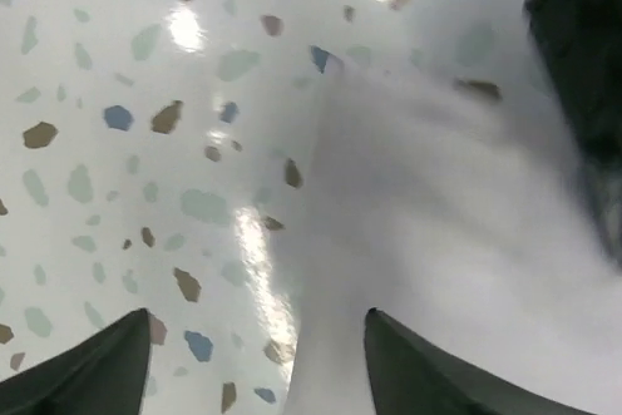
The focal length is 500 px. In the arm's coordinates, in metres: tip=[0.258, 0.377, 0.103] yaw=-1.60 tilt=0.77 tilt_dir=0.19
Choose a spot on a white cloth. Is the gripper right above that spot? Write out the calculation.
White cloth: at (449, 223)
Spot straight below the gripper: (296, 277)
Offset right in the image ≈ 0.068 m
Offset up in the image ≈ 0.026 m
Image right, in the arm's axes = (cos(yaw), sin(yaw)) = (cos(-1.60), sin(-1.60)) = (-0.029, -1.000)
Image up, in the arm's axes = (-sin(yaw), cos(yaw)) = (1.000, -0.029)
Move = offset right · image right + offset up · image up = 0.068 · (-0.029, -1.000) + 0.026 · (1.000, -0.029) = (0.024, -0.069) m
New position = tip + move = (0.258, 0.377) + (0.024, -0.069) = (0.282, 0.308) m
Length of the move = √(0.024² + (-0.069)²) = 0.073 m
Lined up (within 0.02 m)? 0.073 ≥ 0.02, so no
